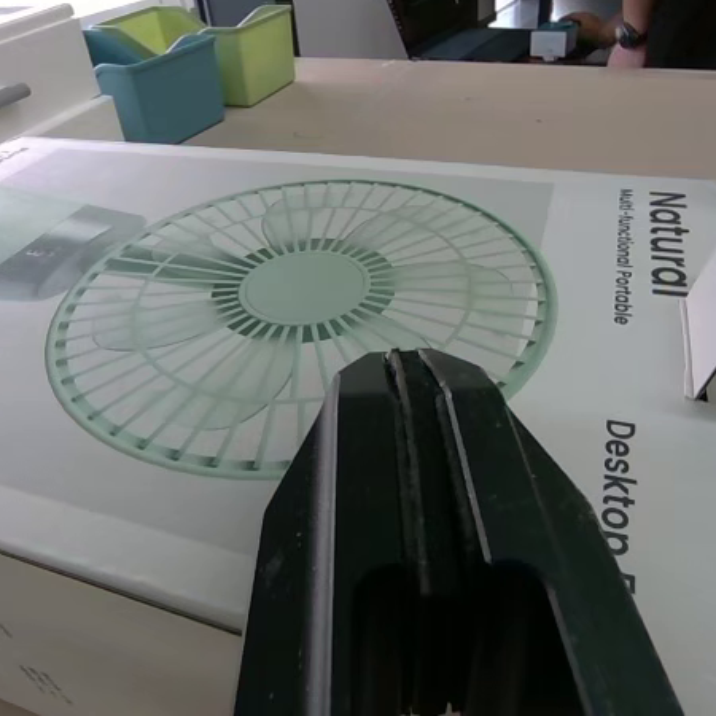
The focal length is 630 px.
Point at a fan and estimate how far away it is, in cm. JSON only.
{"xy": [201, 342], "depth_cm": 12.9}
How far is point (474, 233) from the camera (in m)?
0.157
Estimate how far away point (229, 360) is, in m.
0.124
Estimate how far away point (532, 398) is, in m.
0.110
